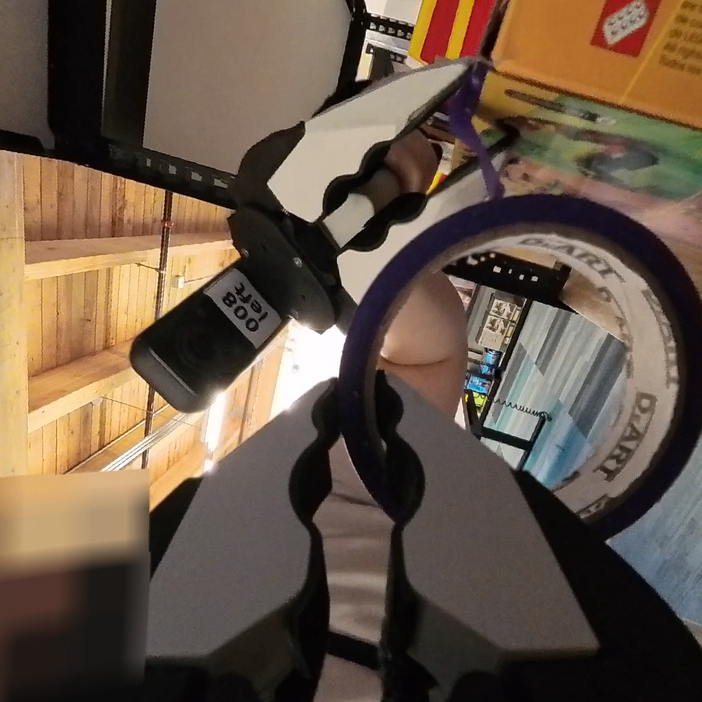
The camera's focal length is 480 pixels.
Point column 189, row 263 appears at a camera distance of 473.9 centimeters.
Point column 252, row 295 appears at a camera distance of 27.2 centimeters.
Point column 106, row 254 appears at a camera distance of 303.1 centimeters.
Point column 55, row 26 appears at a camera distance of 55.7 centimeters.
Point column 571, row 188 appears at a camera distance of 20.8 centimeters.
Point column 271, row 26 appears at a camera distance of 108.9 centimeters.
